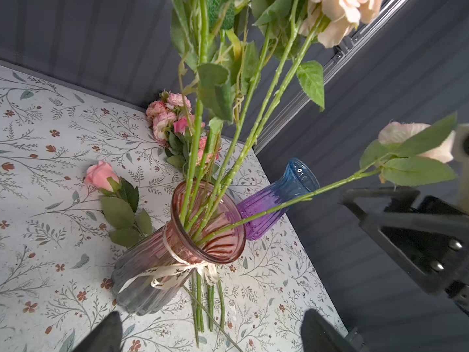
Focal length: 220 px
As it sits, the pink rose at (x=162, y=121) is 68 mm tall.
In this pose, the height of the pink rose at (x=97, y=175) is 48 mm.
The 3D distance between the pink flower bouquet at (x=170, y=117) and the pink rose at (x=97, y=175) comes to 261 mm.
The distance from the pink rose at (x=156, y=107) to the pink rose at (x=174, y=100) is 50 mm.
